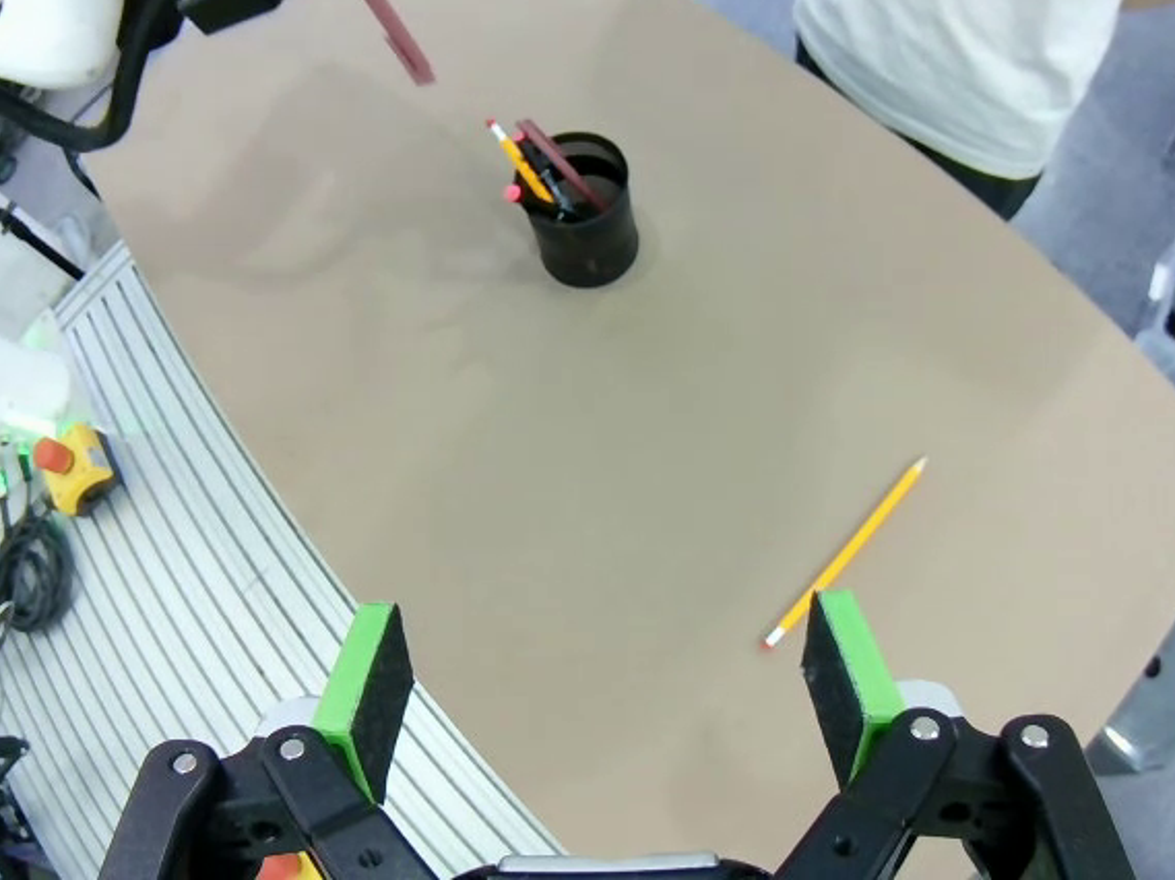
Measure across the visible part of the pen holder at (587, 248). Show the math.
True span: about 12.1 cm
Opposite edges: (565, 133), (588, 286)
Span in pixels = sqrt((588 - 565)^2 + (286 - 133)^2) = 155 px
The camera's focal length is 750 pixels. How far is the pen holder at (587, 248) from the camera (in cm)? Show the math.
Distance = focal length * true span / span in pixels = 750 * 12.1 / 155 = 58.5 cm
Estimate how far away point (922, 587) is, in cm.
49.4
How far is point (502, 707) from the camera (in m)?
0.504
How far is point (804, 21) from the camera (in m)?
0.769
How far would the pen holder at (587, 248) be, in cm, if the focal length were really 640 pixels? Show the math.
Distance = focal length * true span / span in pixels = 640 * 12.1 / 155 = 50.0 cm
